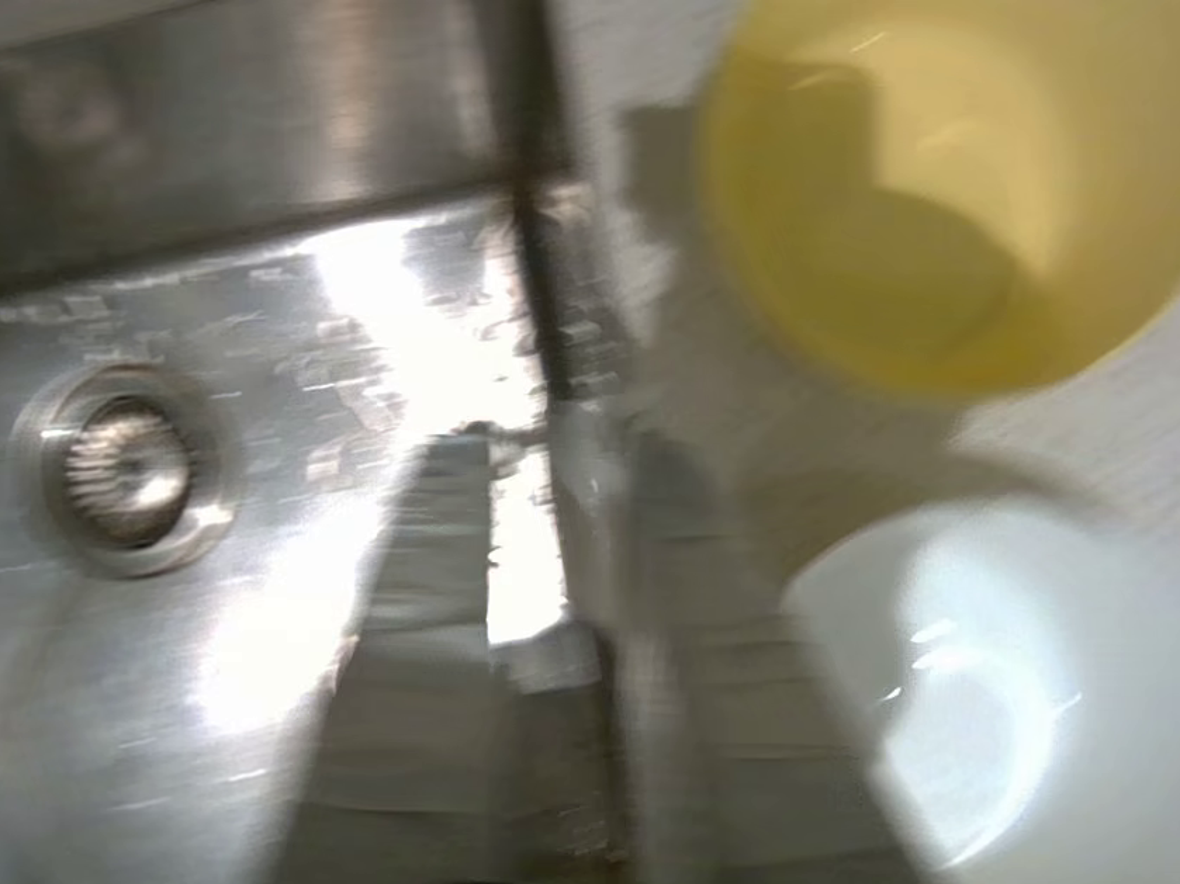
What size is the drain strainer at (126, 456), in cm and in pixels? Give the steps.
True span ≈ 11.6 cm
Opposite edges: (92, 375), (174, 566)
Span in pixels = √((174 − 92)² + (566 − 375)²) = 208 px
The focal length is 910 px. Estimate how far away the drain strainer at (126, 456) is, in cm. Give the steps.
Depth = focal length × true span ÷ span in pixels = 910 × 11.6 ÷ 208 = 50.8 cm
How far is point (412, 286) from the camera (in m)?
0.48
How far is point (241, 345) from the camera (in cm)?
49.5
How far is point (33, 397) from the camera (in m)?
0.51
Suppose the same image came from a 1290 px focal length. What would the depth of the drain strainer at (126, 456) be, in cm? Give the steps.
Depth = focal length × true span ÷ span in pixels = 1290 × 11.6 ÷ 208 = 71.9 cm
